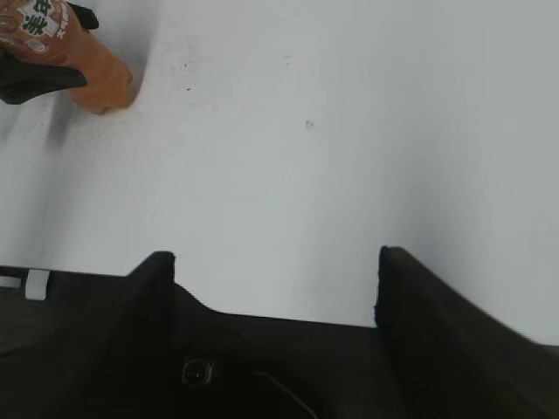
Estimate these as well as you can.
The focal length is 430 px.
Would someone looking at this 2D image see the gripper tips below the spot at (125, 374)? No.
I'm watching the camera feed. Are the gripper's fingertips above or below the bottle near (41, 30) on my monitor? The gripper's fingertips appear below the bottle near (41, 30) in the photo.
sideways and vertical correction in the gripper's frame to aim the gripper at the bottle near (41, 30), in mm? Aligning the claw with the bottle near (41, 30) in the gripper frame takes 167 millimetres to the left and 51 millimetres up.
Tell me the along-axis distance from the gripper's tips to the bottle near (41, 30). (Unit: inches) 9.4 inches.
